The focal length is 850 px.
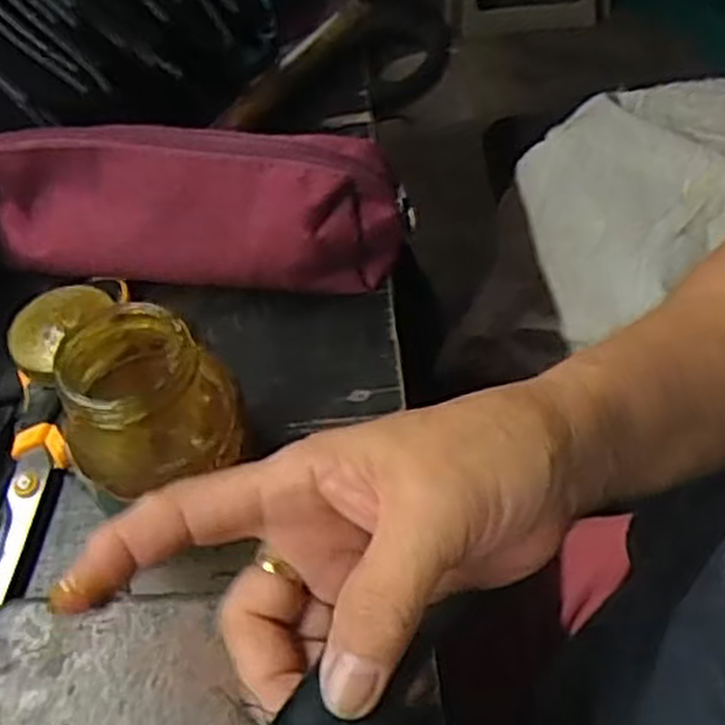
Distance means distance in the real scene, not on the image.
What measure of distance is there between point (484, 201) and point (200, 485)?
1.390 metres

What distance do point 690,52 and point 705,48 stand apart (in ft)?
0.090

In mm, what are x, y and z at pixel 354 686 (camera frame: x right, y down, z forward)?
(-2, 85, 221)

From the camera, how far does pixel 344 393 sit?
0.402m

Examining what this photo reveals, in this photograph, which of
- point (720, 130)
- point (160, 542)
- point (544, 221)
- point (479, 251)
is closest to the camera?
point (160, 542)

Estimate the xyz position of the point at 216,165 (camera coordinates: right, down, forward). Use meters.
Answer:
(-0.069, -0.093, 0.407)

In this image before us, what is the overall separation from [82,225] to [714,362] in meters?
0.302

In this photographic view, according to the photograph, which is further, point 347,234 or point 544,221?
point 544,221

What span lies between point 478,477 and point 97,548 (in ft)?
0.364

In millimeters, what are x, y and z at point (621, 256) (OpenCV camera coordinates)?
(205, -84, 684)

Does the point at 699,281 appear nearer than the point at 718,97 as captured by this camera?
Yes

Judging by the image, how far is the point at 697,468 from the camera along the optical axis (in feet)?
1.002

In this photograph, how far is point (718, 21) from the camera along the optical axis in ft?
5.493

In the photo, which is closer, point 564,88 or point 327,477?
point 327,477

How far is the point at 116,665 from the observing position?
308mm

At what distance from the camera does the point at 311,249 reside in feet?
1.335

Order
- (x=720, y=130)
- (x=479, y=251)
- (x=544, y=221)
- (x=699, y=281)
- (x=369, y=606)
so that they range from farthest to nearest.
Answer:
(x=479, y=251) → (x=720, y=130) → (x=544, y=221) → (x=699, y=281) → (x=369, y=606)

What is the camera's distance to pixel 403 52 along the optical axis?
175.1cm

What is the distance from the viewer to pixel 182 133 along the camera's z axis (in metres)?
0.408

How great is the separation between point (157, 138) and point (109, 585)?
239mm

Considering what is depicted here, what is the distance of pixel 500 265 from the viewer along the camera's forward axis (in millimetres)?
756

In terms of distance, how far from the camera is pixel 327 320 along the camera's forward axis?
42.6cm

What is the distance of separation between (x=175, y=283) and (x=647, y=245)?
40.4cm
